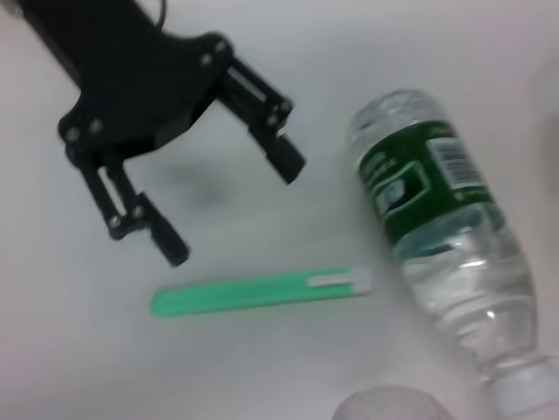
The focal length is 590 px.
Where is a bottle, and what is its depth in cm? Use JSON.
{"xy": [443, 245], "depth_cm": 29.4}
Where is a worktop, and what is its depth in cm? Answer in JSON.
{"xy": [33, 362], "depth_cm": 34.1}
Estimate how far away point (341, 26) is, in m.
0.437
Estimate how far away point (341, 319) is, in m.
0.336
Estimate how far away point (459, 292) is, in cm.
28.8
